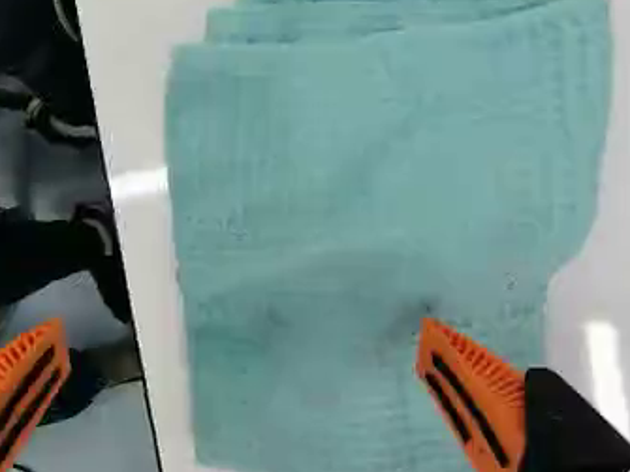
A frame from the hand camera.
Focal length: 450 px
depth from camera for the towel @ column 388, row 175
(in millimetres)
It's about 205 millimetres away.

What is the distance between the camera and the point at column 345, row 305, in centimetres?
It's roughly 20.6 centimetres from the lens.

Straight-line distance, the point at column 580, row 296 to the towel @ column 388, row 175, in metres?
They're about 0.104 metres apart.

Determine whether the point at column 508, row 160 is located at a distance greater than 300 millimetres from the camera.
No.

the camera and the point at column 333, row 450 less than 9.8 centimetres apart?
No.

